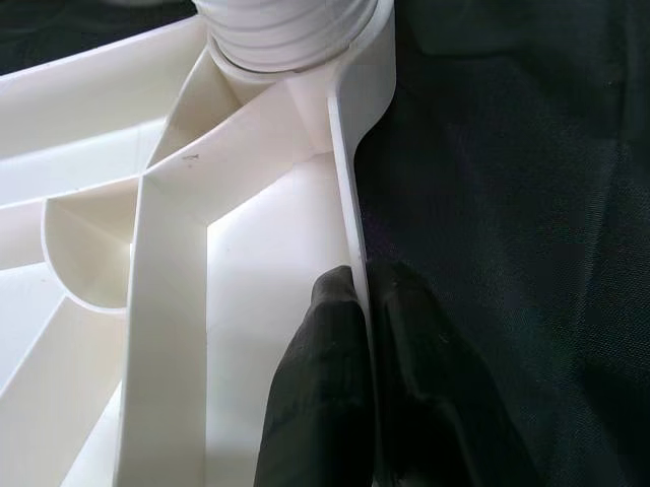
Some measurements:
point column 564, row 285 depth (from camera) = 0.116 m.
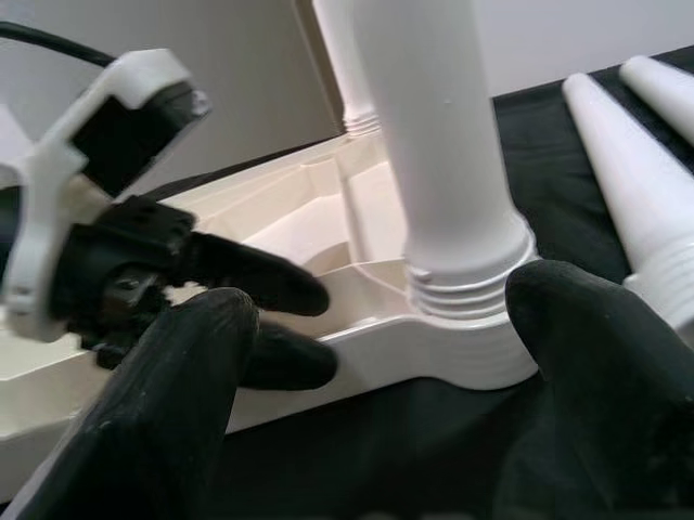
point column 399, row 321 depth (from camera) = 0.188 m.
